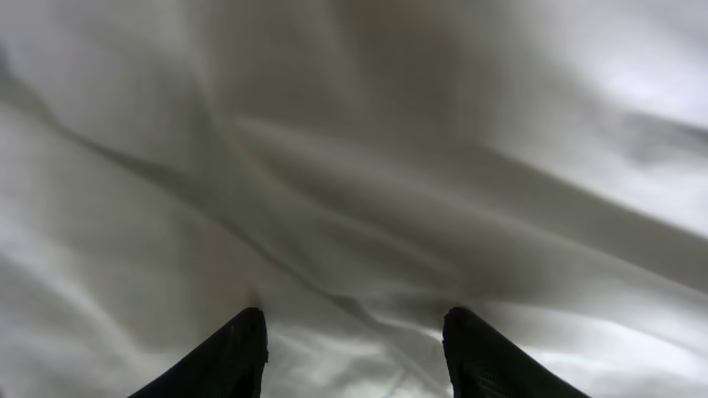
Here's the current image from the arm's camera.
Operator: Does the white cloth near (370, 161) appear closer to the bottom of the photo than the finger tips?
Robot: no
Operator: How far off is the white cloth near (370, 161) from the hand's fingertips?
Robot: about 4.4 cm
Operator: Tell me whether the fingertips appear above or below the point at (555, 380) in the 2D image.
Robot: above
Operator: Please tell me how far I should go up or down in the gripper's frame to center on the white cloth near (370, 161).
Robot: 3.9 cm up
